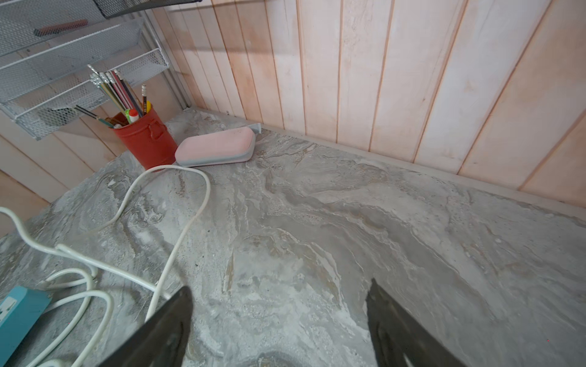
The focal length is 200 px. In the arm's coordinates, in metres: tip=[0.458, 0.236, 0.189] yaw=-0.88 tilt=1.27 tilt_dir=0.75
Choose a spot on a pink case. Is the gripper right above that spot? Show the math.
Pink case: at (215, 149)
Spot straight below the gripper: (315, 358)
Offset right in the image: about -0.167 m
Offset up in the image: about 0.313 m
Image right, in the arm's axes = (cos(yaw), sin(yaw)) = (cos(-0.88), sin(-0.88)) = (0.637, -0.771)
Image up, in the arm's axes = (-sin(yaw), cos(yaw)) = (0.771, 0.637)
Move = offset right * image right + offset up * image up = -0.167 * (0.637, -0.771) + 0.313 * (0.771, 0.637) = (0.135, 0.328) m
Target = tip + move = (0.458, 0.236) + (0.135, 0.328) = (0.593, 0.564) m
Distance to move = sqrt(0.135^2 + 0.328^2) = 0.355 m
Lined up (within 0.02 m)? 0.355 >= 0.02, so no
